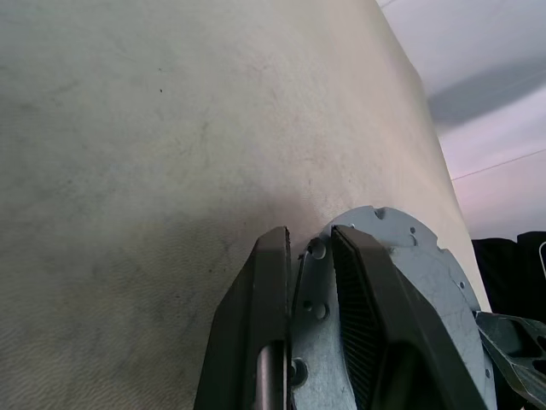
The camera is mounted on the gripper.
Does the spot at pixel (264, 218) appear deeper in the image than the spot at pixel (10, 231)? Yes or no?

yes

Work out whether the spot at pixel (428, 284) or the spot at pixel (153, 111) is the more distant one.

spot at pixel (428, 284)

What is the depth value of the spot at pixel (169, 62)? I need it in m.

0.113

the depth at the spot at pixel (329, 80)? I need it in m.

0.234

